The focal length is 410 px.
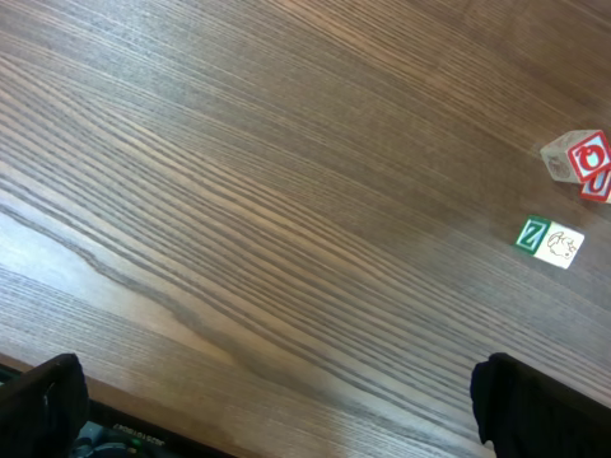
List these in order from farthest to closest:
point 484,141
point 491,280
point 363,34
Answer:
point 491,280 → point 484,141 → point 363,34

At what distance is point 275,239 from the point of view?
333mm

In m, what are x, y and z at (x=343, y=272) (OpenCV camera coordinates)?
(0.030, 0.036, 0.344)

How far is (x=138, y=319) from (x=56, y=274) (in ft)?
0.24

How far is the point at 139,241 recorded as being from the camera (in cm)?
32.3

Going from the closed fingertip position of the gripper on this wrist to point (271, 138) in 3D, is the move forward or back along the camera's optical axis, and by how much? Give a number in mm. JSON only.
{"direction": "forward", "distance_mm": 222}

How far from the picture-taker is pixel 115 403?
35.0 centimetres

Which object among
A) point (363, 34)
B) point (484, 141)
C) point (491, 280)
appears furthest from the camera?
point (491, 280)

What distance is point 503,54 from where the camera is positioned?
0.32 metres

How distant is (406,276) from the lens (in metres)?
0.35

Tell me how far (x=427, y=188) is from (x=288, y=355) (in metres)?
0.18

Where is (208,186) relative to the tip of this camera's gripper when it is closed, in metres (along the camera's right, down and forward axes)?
(-0.071, -0.067, 0.225)

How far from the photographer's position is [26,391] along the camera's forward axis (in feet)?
0.24

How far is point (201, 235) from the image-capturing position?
0.33 meters

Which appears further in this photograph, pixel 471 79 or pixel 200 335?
pixel 200 335

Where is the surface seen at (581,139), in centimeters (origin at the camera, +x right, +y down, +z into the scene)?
(20.2, -6.6, 31.0)

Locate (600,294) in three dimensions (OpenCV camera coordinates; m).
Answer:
(0.257, 0.057, 0.369)

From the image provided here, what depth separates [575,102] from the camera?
33.3cm

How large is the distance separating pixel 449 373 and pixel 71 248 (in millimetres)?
338

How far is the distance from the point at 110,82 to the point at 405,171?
0.770ft

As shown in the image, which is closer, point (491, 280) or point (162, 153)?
point (162, 153)

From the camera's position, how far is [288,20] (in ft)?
0.99

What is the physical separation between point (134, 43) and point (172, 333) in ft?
0.75

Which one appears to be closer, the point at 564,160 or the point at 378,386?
the point at 564,160

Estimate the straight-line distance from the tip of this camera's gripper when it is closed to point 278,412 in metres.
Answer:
0.30

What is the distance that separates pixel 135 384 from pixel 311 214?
21.1 centimetres

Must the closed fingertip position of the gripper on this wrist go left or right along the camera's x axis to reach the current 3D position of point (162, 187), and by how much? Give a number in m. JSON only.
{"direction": "left", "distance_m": 0.106}
